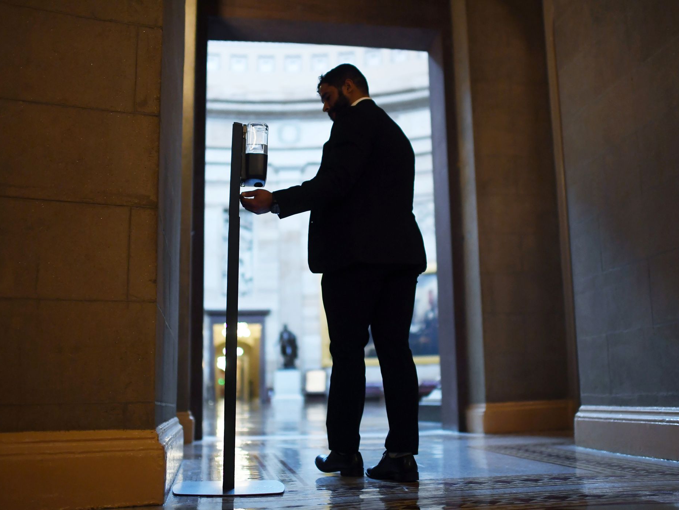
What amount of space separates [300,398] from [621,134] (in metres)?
18.1

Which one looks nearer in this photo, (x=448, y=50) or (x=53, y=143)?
(x=53, y=143)

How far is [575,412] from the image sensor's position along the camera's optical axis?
5.80 metres

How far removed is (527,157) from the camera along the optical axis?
620 centimetres

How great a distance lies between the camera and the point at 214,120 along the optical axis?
23442 mm

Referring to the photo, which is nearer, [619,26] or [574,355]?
[619,26]

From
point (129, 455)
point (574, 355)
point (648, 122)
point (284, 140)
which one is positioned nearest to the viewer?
point (129, 455)

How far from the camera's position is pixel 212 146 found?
23.3m

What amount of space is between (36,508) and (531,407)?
453cm

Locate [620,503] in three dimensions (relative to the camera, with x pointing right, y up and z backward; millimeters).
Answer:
(863, -762, -2078)

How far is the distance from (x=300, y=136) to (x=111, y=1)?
870 inches

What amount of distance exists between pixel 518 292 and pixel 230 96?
1885cm

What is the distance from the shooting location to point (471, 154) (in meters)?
6.13

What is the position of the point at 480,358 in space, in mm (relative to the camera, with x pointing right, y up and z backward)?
(1211, -891, -5838)

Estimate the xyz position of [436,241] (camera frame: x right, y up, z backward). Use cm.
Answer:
(92, 13, -647)

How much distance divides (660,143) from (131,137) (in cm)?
262

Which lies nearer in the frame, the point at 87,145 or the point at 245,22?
the point at 87,145

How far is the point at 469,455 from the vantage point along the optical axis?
371 cm

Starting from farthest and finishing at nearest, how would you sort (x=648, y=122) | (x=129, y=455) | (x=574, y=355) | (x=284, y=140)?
1. (x=284, y=140)
2. (x=574, y=355)
3. (x=648, y=122)
4. (x=129, y=455)

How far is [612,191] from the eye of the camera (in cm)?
390

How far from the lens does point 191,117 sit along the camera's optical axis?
5.66 m

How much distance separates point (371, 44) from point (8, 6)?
4.88 meters

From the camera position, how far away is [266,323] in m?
23.8
